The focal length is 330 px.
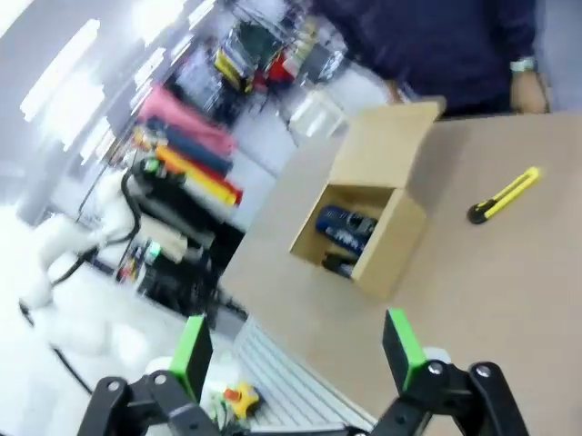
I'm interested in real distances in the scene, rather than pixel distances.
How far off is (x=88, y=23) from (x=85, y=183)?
13.831ft

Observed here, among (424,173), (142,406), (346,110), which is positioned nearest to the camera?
(142,406)

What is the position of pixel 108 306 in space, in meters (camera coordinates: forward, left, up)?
(1.646, 1.051, -0.463)

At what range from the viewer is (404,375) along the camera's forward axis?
0.102 metres

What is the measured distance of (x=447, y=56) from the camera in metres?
0.580

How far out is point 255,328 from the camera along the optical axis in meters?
1.074

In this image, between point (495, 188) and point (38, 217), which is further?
point (38, 217)

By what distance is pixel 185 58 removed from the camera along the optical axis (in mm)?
5793

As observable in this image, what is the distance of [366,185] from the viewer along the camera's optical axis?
0.633 meters

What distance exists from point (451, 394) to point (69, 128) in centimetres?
521.5

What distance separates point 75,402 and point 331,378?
172.8 cm

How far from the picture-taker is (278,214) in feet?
3.427

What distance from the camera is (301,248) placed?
2.392 ft

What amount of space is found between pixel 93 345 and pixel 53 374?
1.146 metres

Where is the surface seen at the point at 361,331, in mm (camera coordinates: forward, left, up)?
(561, -125, -189)

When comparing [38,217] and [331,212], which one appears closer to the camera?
[331,212]

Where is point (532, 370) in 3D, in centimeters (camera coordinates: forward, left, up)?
(30.2, -29.9, -17.9)

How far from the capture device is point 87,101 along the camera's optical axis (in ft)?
12.879

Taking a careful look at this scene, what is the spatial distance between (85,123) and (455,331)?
5.742 m

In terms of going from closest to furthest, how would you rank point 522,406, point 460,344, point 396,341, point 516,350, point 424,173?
point 396,341 < point 522,406 < point 516,350 < point 460,344 < point 424,173

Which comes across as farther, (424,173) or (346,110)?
(346,110)

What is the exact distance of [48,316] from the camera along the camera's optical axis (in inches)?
26.68

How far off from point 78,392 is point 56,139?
12.185 feet
